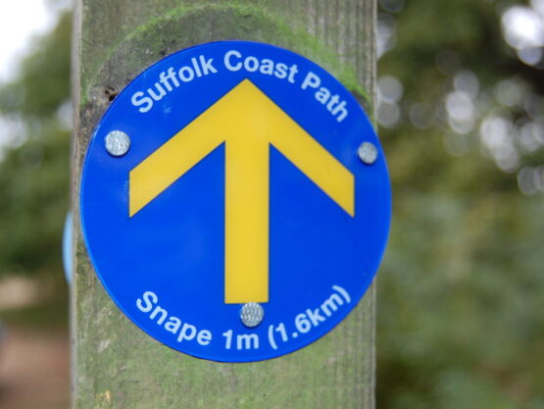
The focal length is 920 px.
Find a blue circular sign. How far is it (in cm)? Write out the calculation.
Position in the image: (236, 200)
Edges: (216, 44), (254, 359)
Span in pixels = √((254 - 216)² + (359 - 44)²) = 317 px
Actual span ≈ 8.9 cm
Distance = focal length × actual span / span in pixels = 920 × 8.9 / 317 = 25.8 cm
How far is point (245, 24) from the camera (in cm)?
26.3
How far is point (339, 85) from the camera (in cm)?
26.9
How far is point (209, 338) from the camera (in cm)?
25.5
